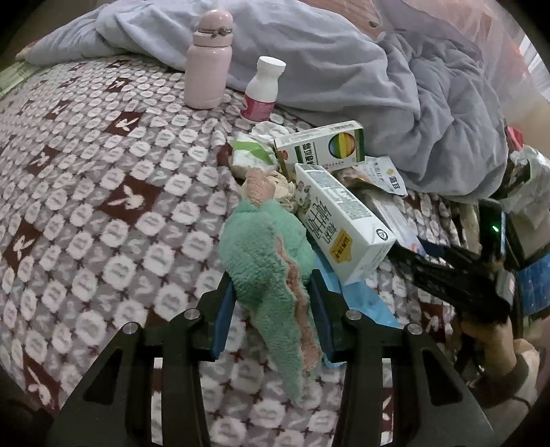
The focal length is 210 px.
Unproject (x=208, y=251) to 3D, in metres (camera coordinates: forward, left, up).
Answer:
(0.173, 0.054, -0.023)

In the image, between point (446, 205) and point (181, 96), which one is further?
point (446, 205)

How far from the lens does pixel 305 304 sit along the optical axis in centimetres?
10.6

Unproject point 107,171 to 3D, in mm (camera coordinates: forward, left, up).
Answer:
(178, 183, 59)

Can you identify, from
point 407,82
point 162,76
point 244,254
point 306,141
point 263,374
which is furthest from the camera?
point 162,76

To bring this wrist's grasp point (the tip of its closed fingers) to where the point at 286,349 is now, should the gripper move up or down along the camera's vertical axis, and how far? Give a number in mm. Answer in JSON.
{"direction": "down", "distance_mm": 32}

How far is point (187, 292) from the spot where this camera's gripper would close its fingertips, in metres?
0.069

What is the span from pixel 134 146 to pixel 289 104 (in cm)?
25.0

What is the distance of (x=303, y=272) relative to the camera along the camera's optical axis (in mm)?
117

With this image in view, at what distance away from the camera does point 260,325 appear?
0.107 meters

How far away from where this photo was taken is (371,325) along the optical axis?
0.228 ft

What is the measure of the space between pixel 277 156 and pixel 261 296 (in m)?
0.175

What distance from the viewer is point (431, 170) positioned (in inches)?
11.12

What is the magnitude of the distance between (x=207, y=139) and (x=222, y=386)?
0.267m

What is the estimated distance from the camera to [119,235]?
14.8cm

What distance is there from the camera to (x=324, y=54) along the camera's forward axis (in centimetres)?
24.0

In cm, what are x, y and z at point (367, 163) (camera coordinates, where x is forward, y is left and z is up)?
(28.3, -14.2, 9.0)

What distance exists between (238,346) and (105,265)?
0.124 meters

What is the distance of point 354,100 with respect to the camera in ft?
0.830

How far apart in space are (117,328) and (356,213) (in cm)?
18.8

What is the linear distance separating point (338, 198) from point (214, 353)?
11.6 centimetres

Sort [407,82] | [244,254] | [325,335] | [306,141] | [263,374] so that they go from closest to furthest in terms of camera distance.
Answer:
[325,335] → [244,254] → [263,374] → [306,141] → [407,82]

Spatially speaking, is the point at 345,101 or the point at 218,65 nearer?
the point at 218,65

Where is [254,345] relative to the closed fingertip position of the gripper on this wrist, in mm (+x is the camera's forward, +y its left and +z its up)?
(12, 13, -57)

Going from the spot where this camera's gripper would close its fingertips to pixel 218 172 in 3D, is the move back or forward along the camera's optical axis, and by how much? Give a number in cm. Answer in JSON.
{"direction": "forward", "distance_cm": 9.4}

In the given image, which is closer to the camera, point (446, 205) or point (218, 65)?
point (218, 65)

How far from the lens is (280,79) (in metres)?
0.289
